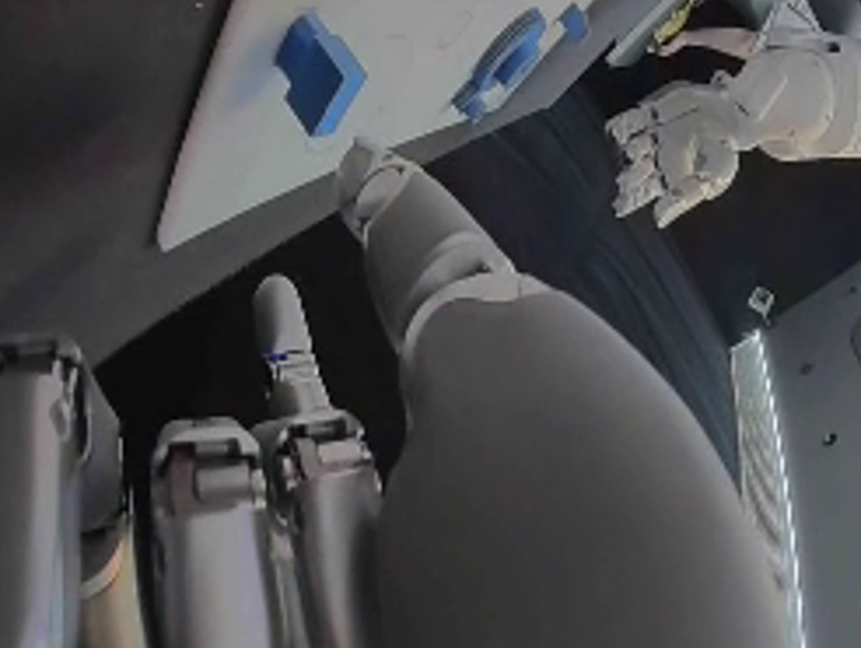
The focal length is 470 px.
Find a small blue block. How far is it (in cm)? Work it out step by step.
Location: (323, 75)
Opposite edges: (288, 103), (345, 46)
Apparent size = sqrt((345 - 288)^2 + (103 - 46)^2) = 81 px
True size ≈ 2.3 cm
Distance = focal length * true size / apparent size = 470 * 2.3 / 81 = 13.3 cm
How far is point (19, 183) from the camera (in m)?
0.091
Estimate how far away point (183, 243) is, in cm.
19.0
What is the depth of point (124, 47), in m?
0.091
